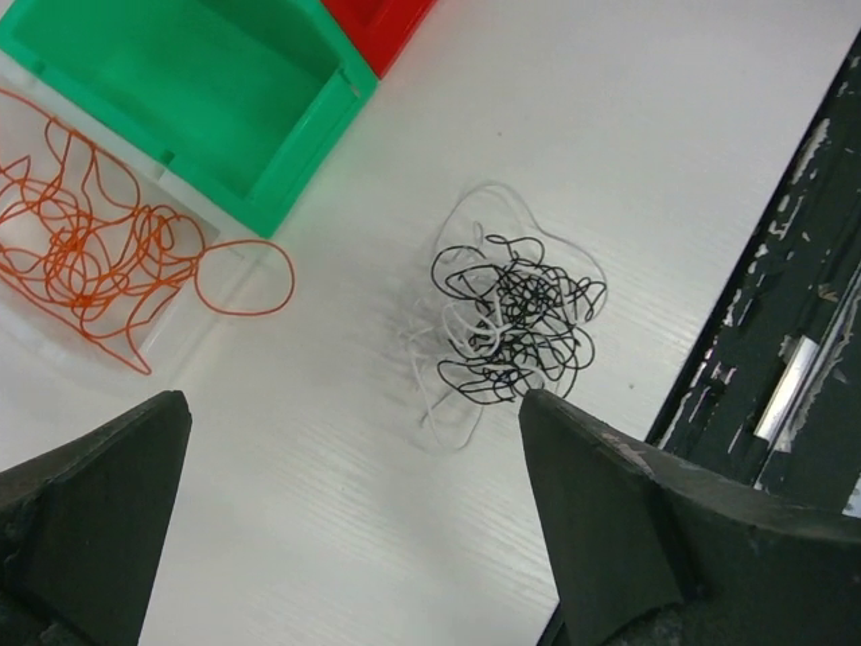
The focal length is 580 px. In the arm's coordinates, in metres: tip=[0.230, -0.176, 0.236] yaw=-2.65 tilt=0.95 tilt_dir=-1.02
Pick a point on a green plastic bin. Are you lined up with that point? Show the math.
Green plastic bin: pixel (230, 84)
Going straight down, the gripper lands at: (386, 376)
Error right in the picture ≈ -0.101 m
Error up in the picture ≈ 0.196 m
Picture right, in the arm's axes = (cos(yaw), sin(yaw)) = (cos(-2.65), sin(-2.65)) = (-0.882, -0.472)
Picture up, in the arm's axes = (-sin(yaw), cos(yaw)) = (0.472, -0.882)
Move = error right × picture right + error up × picture up = -0.101 × (-0.882, -0.472) + 0.196 × (0.472, -0.882) = (0.182, -0.125) m
New position = tip + move = (0.230, -0.176) + (0.182, -0.125) = (0.412, -0.301) m
Length of the move = √(0.182² + (-0.125)²) = 0.221 m
Lined up (within 0.02 m)? 0.221 ≥ 0.02, so no
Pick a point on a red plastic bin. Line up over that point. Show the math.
Red plastic bin: pixel (381, 41)
Going straight down, the gripper lands at: (386, 376)
Error right in the picture ≈ 0.002 m
Error up in the picture ≈ 0.199 m
Picture right, in the arm's axes = (cos(yaw), sin(yaw)) = (cos(-2.65), sin(-2.65)) = (-0.882, -0.472)
Picture up, in the arm's axes = (-sin(yaw), cos(yaw)) = (0.472, -0.882)
Move = error right × picture right + error up × picture up = 0.002 × (-0.882, -0.472) + 0.199 × (0.472, -0.882) = (0.092, -0.176) m
New position = tip + move = (0.230, -0.176) + (0.092, -0.176) = (0.322, -0.352) m
Length of the move = √(0.092² + (-0.176)²) = 0.199 m
Lined up before moving (within 0.02 m)? 0.199 ≥ 0.02, so no
